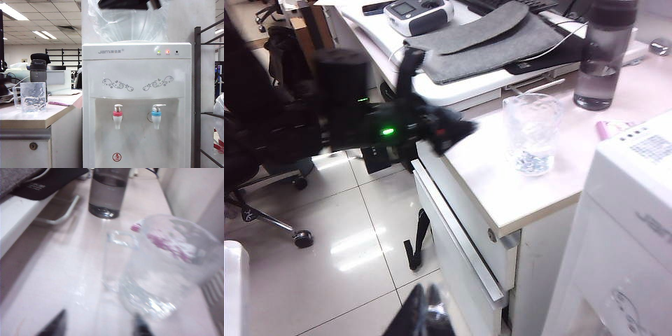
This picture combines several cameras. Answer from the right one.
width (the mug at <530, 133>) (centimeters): 7.1
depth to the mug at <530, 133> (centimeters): 43.4
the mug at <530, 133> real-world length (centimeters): 12.4
